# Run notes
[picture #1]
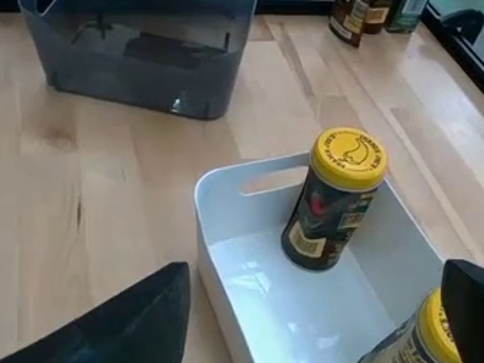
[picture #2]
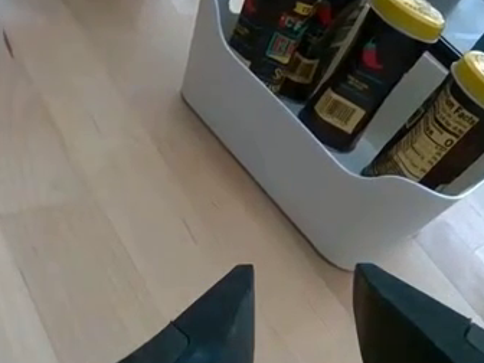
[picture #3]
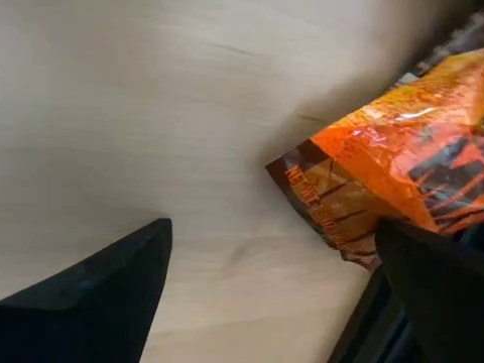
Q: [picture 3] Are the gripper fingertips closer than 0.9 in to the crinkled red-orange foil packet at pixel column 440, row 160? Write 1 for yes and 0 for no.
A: 0
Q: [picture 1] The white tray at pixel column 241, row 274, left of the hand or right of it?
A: left
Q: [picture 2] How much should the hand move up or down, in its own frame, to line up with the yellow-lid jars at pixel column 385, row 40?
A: 1.9 in up
